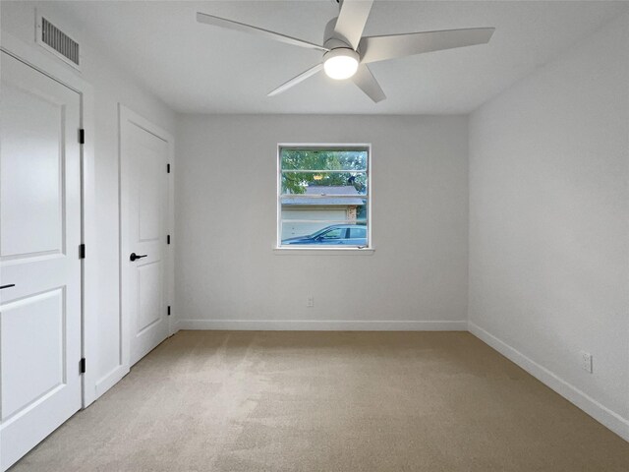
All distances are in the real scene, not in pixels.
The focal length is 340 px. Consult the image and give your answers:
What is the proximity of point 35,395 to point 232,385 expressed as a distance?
120 cm

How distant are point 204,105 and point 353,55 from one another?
237cm

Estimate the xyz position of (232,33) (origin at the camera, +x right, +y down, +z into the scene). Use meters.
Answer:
(-0.54, -1.33, 2.27)

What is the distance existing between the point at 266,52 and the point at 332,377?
2.54 m

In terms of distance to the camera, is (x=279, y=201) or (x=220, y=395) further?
(x=279, y=201)

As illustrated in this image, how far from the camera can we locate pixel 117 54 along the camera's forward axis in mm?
2576

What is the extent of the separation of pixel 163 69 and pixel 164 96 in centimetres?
65

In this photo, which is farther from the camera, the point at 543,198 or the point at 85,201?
the point at 543,198

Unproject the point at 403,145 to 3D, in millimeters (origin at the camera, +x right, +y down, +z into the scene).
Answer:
(1029, -1051, 3988)

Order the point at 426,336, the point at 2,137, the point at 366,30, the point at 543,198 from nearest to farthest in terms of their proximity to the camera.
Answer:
the point at 2,137 → the point at 366,30 → the point at 543,198 → the point at 426,336

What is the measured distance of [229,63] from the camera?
8.78 ft

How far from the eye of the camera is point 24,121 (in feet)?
5.95

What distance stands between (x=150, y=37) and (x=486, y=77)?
2650mm

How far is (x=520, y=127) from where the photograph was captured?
3008mm

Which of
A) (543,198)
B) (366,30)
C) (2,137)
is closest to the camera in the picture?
(2,137)

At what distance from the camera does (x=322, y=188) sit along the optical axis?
13.5 feet

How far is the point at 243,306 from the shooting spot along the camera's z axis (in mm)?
3986

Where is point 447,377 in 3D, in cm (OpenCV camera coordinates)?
(108, 115, 280)

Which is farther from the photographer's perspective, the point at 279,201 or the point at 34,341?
the point at 279,201

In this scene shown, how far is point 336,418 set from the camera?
2201 millimetres

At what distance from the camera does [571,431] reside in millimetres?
2080

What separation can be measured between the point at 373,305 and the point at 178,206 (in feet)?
8.28

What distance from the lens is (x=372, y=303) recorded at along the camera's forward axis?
13.1 feet
